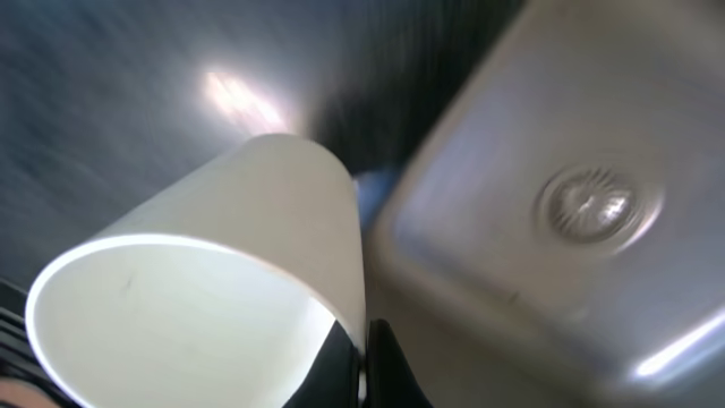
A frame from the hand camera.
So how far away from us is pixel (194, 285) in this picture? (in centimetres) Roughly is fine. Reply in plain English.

Approximately 11 centimeters.

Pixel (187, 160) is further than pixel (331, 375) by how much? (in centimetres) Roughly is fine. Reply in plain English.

About 14 centimeters further away.

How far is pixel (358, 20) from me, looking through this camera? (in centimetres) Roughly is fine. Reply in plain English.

Around 17 centimeters.

